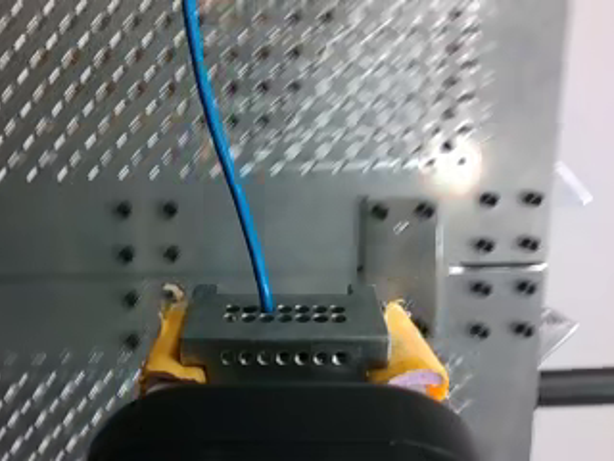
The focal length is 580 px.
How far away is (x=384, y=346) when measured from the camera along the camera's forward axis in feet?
0.390

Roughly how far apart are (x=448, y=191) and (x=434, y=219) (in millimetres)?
21

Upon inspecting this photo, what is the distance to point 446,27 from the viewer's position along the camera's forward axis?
372 millimetres

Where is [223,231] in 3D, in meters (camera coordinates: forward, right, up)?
(0.386, -0.056, -0.001)

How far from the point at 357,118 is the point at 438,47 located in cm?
6.6

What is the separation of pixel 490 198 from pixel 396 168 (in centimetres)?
6.7

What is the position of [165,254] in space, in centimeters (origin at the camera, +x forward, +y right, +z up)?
(38.6, -9.5, -1.6)

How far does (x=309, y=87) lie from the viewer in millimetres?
373

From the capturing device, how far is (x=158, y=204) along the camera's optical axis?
380mm

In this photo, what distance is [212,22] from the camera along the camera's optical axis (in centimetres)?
36.2

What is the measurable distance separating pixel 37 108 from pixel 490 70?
0.290m

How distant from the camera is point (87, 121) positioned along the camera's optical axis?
0.368m

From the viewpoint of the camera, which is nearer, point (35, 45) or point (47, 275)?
point (35, 45)

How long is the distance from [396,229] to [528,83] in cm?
12.4

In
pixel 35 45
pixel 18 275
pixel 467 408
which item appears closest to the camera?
pixel 35 45

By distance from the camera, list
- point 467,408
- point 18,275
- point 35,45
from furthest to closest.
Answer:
point 467,408 > point 18,275 > point 35,45

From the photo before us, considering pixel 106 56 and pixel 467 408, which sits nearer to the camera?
pixel 106 56

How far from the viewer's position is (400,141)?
15.08 inches

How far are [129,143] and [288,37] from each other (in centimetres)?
12.2

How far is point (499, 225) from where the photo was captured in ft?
1.303

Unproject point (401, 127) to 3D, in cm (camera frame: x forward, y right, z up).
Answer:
(38.2, 6.1, 6.7)

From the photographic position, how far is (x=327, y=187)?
38.6cm
